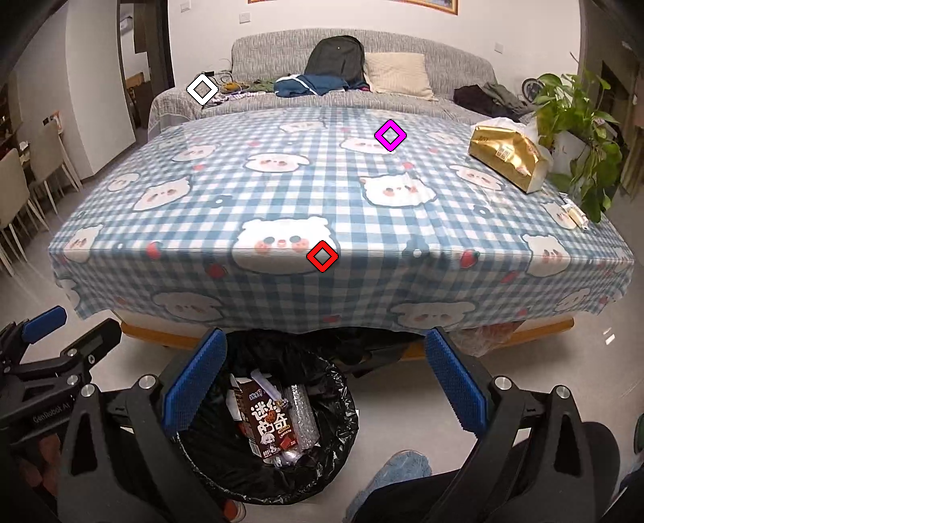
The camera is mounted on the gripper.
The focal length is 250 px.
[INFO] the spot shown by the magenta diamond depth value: 459 mm
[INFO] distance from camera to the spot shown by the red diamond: 229 mm
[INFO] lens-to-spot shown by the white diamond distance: 1009 mm
